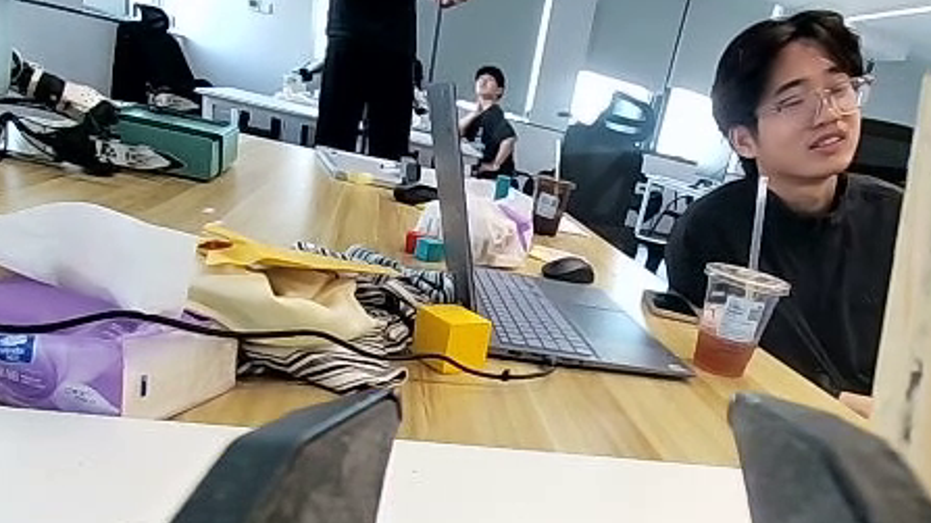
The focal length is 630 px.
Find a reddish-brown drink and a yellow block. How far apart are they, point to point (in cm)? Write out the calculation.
Reddish-brown drink: pixel (727, 349), depth ~ 65.9 cm
Yellow block: pixel (453, 330), depth ~ 50.3 cm
Offset across the image ~ 26.5 cm
Depth offset = 65.9 - 50.3 = 15.6 cm
Distance = sqrt(offset across the image**2 + depth offset**2) = sqrt(26.5**2 + 15.6**2) = 30.8 cm
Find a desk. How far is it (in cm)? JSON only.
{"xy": [548, 405], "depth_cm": 49.2}
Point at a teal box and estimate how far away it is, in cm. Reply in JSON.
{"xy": [175, 142], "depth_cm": 89.4}
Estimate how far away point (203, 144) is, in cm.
90.4
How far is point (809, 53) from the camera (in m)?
0.903
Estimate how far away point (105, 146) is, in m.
0.835
